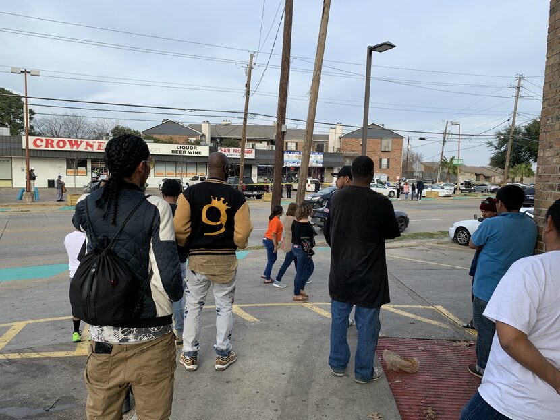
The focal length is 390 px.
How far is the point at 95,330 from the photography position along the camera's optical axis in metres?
2.05

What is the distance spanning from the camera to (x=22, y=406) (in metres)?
3.01

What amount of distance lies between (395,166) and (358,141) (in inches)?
264

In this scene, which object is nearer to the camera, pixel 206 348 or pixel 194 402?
pixel 194 402

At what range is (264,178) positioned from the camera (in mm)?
45562

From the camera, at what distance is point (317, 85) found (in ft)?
35.2

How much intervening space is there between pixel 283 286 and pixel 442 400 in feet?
12.3

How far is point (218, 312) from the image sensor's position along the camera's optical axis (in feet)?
12.0

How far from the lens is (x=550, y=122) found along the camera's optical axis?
364 centimetres

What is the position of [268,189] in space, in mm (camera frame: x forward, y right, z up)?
(32719, -998, 1711)

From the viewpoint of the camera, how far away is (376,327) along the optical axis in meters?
3.46

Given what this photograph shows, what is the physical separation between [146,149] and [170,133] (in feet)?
186

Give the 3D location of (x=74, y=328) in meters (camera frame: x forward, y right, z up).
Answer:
(4.27, -2.26, -1.31)

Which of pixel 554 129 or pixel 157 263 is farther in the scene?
pixel 554 129

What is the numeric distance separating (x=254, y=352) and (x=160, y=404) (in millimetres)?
2001

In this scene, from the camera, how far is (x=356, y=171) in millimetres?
3572

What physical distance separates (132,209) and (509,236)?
3111 mm

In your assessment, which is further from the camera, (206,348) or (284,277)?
(284,277)

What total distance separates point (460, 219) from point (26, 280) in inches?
732

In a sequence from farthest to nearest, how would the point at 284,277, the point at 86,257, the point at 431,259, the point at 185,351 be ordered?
1. the point at 431,259
2. the point at 284,277
3. the point at 185,351
4. the point at 86,257

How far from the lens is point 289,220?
21.6 ft

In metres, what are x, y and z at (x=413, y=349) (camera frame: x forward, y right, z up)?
(4.18, 1.45, -1.51)

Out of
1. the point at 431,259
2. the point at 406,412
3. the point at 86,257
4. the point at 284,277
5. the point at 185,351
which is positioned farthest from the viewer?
the point at 431,259
